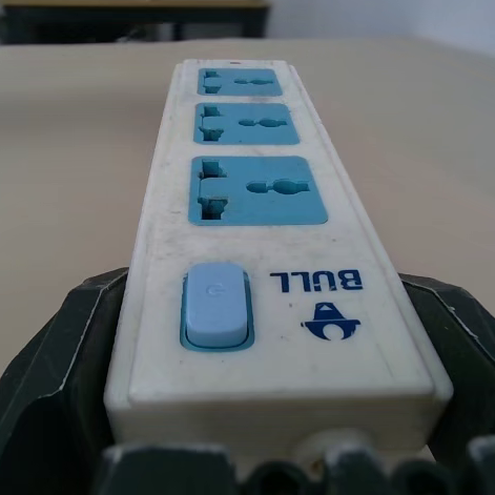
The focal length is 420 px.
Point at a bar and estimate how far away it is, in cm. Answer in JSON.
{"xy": [252, 221], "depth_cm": 9.1}
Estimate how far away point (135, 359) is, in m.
0.064
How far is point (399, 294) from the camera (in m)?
0.074
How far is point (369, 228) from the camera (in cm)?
9.0
